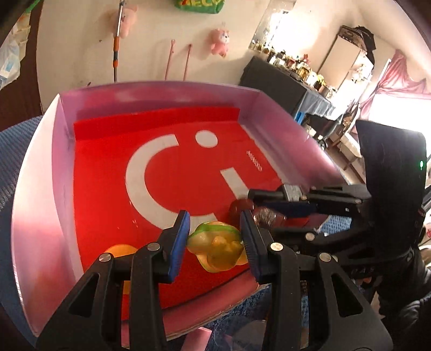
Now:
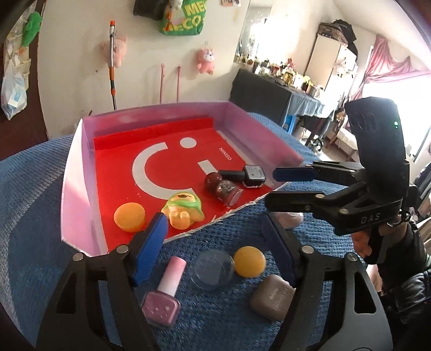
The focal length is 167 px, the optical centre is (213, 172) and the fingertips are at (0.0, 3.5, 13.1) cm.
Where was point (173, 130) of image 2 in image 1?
[186, 119]
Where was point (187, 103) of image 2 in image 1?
[207, 84]
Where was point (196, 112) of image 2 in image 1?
[217, 98]
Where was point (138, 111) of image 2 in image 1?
[140, 88]
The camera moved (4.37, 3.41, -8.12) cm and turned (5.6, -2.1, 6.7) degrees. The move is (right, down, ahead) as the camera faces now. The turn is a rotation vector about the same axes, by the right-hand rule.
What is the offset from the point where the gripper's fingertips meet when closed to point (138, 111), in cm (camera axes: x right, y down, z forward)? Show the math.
In image 1: (140, 88)
Lens distortion: too large to triangulate
Depth by eye ~ 26.3 cm
Right of the camera ~ -13.5 cm
Down from the camera ~ -10.8 cm
From the fingertips = (right, down, depth) - fingertips = (-13.5, -10.8, 26.3) - (0.0, 3.5, 13.1) = (-13.5, -14.3, 13.2) cm
Between the fingers? no
